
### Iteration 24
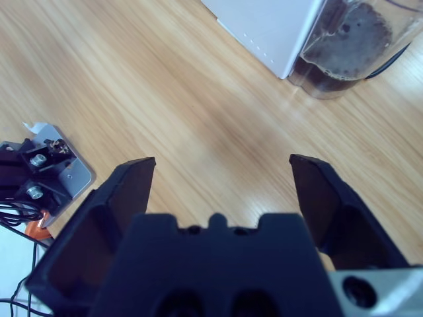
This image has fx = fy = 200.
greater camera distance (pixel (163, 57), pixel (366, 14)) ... pixel (163, 57)
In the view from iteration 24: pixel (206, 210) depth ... 0.255 m
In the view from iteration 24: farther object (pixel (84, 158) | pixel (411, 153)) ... pixel (84, 158)

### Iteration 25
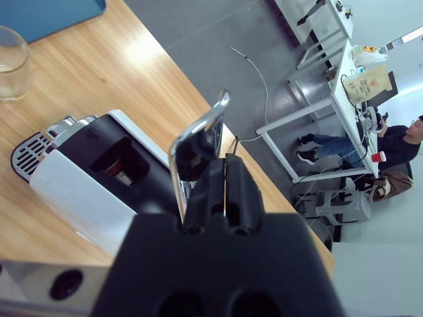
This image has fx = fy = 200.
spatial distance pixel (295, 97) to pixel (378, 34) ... 2.084 m

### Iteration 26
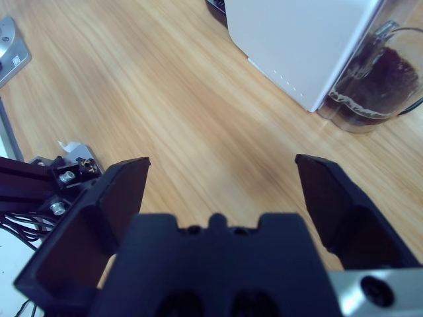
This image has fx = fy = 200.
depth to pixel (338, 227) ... 0.079 m
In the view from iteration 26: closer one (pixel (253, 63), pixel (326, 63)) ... pixel (326, 63)
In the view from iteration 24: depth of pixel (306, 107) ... 0.248 m
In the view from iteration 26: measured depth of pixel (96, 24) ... 0.359 m
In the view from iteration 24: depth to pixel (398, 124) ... 0.235 m
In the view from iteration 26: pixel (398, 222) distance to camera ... 0.212 m
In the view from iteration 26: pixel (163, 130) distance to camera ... 0.285 m
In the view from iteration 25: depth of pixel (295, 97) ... 2.674 m
